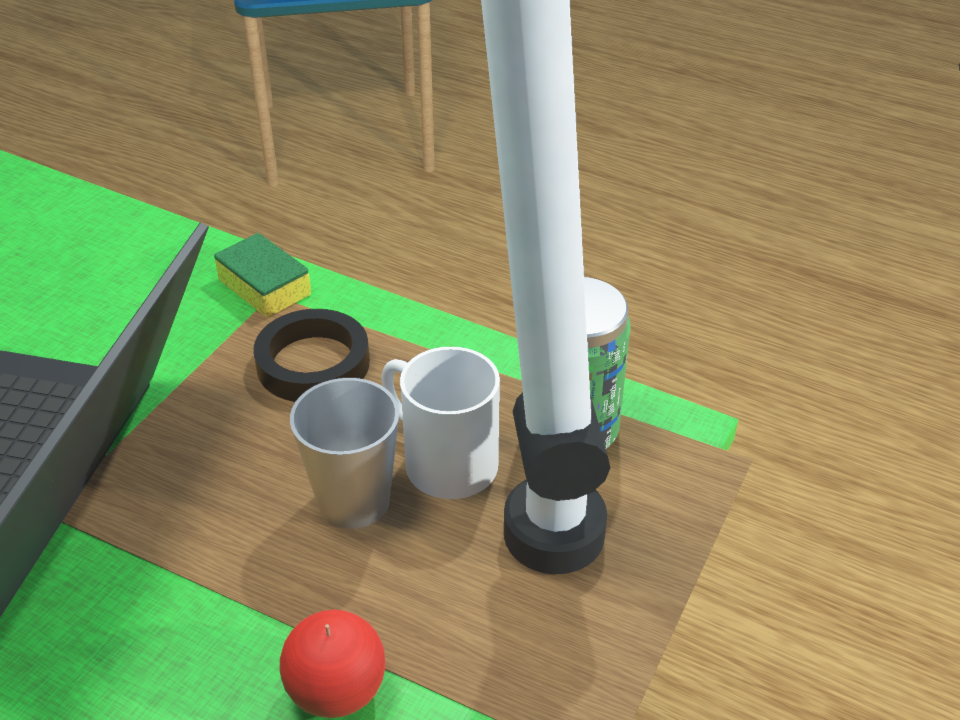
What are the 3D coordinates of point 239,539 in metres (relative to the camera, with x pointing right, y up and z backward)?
(-0.192, -0.144, -0.931)

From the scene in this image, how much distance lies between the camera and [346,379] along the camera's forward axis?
36.37 inches

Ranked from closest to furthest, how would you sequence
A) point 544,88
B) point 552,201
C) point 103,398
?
1. point 544,88
2. point 552,201
3. point 103,398

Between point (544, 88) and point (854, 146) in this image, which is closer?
point (544, 88)

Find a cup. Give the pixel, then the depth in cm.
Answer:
[348, 426], 94.9 cm

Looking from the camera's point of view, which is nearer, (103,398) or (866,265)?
(103,398)

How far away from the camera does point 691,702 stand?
1.75m

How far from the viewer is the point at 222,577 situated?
0.90 meters

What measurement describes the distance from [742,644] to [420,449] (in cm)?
107.6

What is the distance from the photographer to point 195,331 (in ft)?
3.69

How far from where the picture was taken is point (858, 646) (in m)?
1.83

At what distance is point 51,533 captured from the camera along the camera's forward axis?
36.60 inches

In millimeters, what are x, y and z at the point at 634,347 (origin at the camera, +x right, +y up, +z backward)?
(313, 25, -2361)

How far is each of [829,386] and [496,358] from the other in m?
1.36

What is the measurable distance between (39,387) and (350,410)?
31.1 cm

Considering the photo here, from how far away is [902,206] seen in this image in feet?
8.97

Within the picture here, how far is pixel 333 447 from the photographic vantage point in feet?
3.13

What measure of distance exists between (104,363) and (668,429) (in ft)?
1.58
